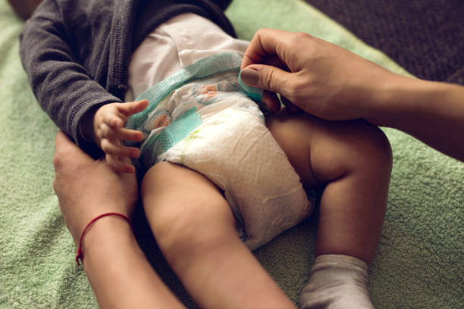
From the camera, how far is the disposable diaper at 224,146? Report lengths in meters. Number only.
0.451
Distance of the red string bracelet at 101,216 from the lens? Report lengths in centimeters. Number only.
44.6
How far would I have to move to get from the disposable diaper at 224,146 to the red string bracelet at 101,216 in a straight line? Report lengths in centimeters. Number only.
12.4
